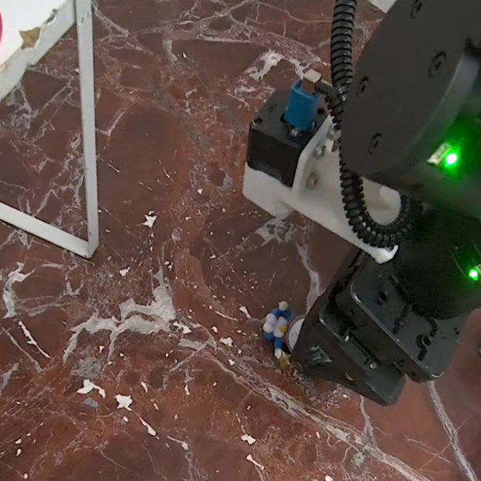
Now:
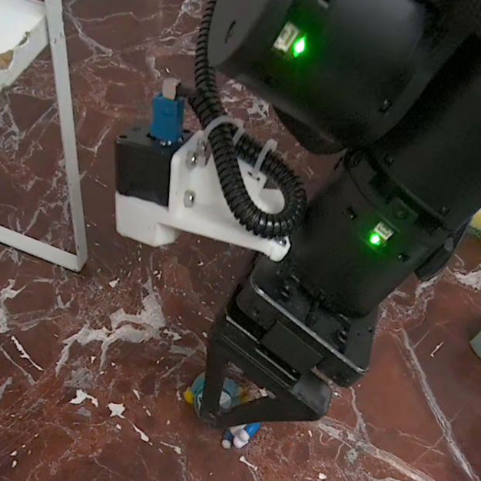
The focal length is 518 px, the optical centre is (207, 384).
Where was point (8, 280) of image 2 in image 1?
[17, 263]
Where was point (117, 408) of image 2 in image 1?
[124, 400]
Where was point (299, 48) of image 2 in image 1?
moved
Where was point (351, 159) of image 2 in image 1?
moved
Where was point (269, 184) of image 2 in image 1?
moved
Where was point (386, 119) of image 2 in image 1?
moved
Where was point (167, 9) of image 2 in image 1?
out of view
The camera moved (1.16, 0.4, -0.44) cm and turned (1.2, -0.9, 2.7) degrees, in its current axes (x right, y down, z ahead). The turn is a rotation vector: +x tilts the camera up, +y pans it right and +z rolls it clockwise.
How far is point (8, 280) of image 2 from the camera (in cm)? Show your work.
In image 1: (17, 263)
Lens distortion: small, but non-square pixels can throw off triangulation
Depth ≈ 36.6 cm
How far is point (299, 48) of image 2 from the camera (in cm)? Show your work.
In image 1: it moved, so can't triangulate
Depth ≈ 14.8 cm
